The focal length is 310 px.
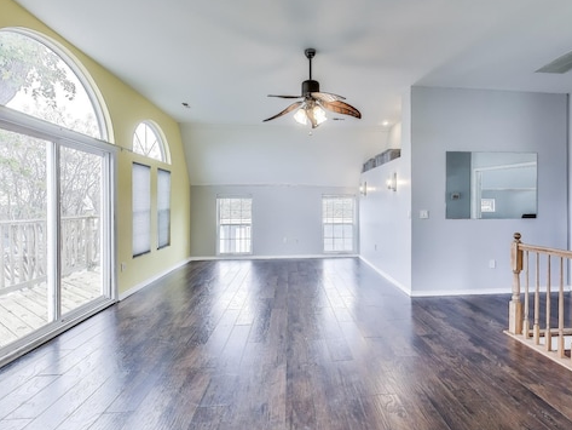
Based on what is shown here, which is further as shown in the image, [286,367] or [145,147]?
[145,147]

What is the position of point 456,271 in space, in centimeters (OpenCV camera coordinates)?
(245, 81, 429)

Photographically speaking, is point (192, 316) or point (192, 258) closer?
point (192, 316)

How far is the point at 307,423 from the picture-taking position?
6.12 ft

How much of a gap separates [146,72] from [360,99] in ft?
9.73

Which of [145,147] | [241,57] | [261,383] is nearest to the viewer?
[261,383]

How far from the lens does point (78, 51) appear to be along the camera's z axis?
3544 mm

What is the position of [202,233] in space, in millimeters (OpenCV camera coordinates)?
(-1957, 428, 7847)

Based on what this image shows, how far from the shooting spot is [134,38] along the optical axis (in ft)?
10.6

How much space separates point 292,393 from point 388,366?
823 mm

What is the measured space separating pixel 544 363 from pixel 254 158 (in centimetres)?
606

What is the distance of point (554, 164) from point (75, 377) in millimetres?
6085

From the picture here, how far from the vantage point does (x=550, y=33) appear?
270 centimetres

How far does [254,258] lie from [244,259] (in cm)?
24

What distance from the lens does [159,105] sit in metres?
5.52

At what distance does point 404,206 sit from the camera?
451 centimetres

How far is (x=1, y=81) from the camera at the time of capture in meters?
2.84

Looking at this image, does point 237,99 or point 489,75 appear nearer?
point 489,75

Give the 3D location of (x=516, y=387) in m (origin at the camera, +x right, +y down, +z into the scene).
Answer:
(1.64, 1.21, 2.10)

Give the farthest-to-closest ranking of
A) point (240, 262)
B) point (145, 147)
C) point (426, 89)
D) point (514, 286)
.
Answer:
point (240, 262) → point (145, 147) → point (426, 89) → point (514, 286)

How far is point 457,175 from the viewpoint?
4248 millimetres

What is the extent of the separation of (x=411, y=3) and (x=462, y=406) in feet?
9.67

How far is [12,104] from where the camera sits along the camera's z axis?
2909mm
